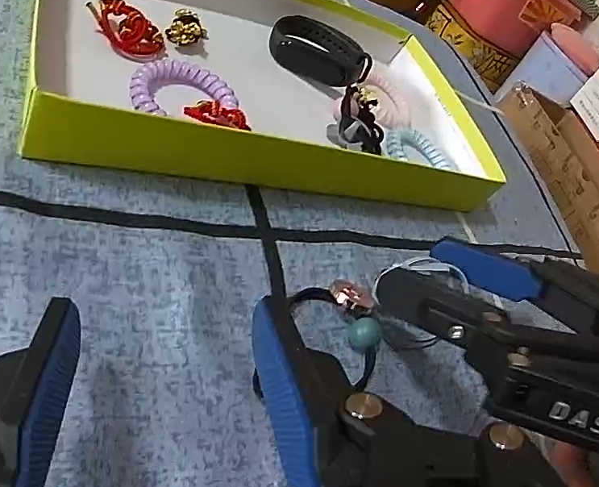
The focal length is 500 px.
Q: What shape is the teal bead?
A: Round, like a ball
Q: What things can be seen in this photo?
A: There is a yellow-green box holding coil hair ties, red cords and a black wristband, with a beaded band and black and blue gripper parts near a blue cloth surface.
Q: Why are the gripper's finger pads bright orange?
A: The gripper's finger pads are blue, not orange.
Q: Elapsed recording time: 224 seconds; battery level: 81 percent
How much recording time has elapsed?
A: The elapsed recording time is 224 seconds.
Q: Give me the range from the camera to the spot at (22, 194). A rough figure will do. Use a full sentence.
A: The estimated depth of the spot at (22, 194) from the camera is 0.15 m.
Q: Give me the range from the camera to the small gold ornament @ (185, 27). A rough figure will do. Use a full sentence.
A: Looking through the camera, the small gold ornament @ (185, 27) is about 0.24 m away.
